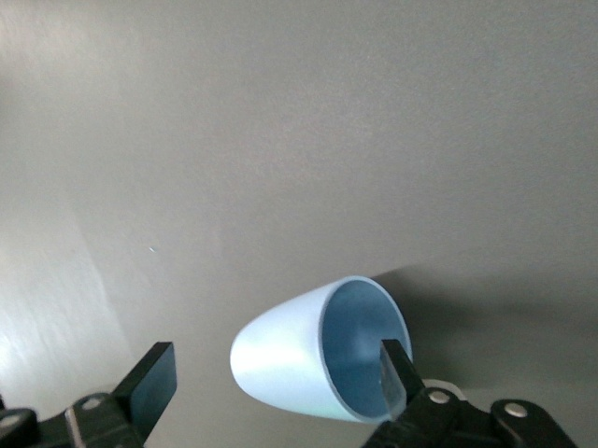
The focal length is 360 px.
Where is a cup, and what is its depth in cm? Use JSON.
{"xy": [306, 358], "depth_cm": 18.1}
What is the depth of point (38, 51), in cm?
41.7
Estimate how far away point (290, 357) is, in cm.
19.0
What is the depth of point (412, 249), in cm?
21.5
